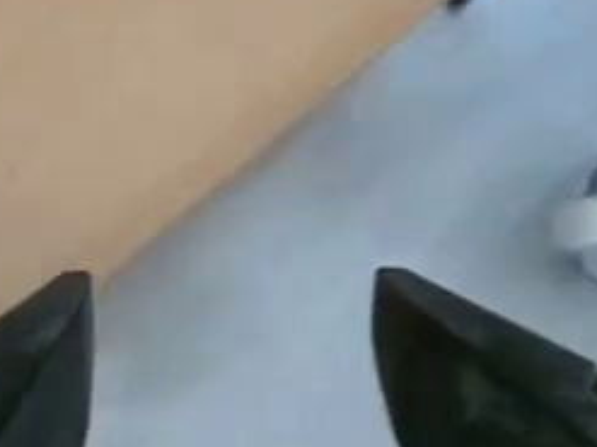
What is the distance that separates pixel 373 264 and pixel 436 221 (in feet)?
0.122

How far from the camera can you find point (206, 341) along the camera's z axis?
367 millimetres

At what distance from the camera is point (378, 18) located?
23.6 centimetres

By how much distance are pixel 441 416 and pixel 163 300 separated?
0.287m

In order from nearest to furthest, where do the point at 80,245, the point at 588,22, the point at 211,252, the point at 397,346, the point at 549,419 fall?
the point at 549,419 → the point at 397,346 → the point at 80,245 → the point at 211,252 → the point at 588,22

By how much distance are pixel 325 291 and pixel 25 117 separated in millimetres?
196

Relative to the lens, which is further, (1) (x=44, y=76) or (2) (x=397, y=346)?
(1) (x=44, y=76)

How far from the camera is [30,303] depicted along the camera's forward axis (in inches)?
3.56

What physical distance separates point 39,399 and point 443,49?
0.354m

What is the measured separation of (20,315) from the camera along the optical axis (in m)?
0.085

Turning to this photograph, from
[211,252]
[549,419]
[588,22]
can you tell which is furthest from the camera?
[588,22]

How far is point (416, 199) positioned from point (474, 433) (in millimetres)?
312

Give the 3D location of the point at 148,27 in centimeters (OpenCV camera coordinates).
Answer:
(-4.4, -5.7, 22.3)

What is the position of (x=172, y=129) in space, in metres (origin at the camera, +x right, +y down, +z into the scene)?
(-0.037, -0.027, 0.223)

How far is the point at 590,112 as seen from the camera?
0.409 m

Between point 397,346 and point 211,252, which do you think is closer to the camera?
point 397,346

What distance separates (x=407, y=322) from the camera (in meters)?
0.096

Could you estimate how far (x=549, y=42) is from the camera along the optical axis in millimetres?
408

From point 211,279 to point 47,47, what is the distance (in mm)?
173

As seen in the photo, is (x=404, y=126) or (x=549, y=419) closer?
(x=549, y=419)

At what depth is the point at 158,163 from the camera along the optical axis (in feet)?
0.725

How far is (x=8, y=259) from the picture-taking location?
0.211 metres

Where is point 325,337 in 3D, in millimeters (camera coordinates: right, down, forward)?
(11, 53, 377)
